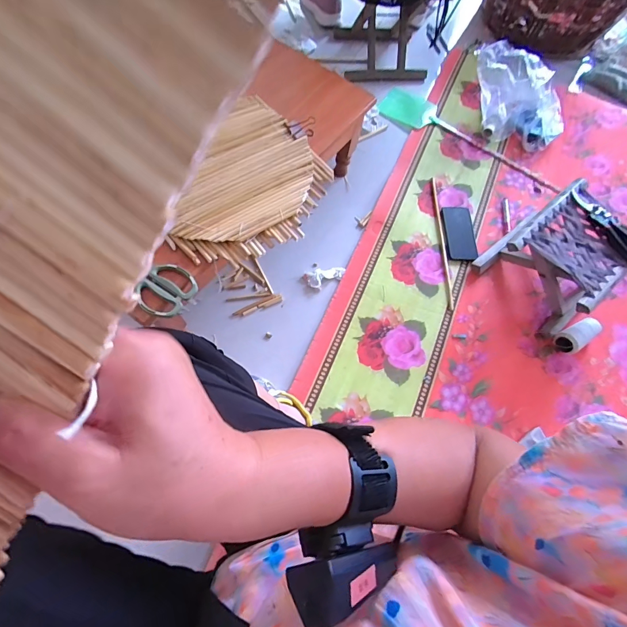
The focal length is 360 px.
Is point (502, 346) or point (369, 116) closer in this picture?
point (502, 346)

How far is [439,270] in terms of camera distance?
89.3cm

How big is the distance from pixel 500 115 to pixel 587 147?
295 mm

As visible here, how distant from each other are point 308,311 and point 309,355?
0.354 feet

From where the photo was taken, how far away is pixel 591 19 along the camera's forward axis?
1.075m

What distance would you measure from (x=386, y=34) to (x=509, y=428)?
4.127 feet

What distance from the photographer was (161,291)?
22.87 inches

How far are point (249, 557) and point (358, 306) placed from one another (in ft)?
1.920

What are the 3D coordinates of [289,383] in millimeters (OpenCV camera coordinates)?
(-52, 152, 776)

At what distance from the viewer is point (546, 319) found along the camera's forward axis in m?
0.864

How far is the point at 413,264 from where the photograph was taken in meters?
0.905

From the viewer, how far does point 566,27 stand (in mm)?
1085

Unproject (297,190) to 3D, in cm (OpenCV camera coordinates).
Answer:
(-3.1, -23.2, 67.3)

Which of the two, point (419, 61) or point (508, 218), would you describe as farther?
point (419, 61)

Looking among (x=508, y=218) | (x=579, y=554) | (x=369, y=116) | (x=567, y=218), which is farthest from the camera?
(x=369, y=116)

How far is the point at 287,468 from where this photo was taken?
0.177m

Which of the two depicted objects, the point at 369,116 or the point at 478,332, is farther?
the point at 369,116

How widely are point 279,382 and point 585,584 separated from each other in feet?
2.111

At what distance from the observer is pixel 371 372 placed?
79.8 centimetres

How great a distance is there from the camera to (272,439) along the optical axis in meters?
0.184

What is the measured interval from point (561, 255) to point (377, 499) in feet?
2.519

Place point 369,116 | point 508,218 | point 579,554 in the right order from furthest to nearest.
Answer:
1. point 369,116
2. point 508,218
3. point 579,554

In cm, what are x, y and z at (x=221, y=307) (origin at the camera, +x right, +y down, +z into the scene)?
(-21.3, -1.4, 83.1)
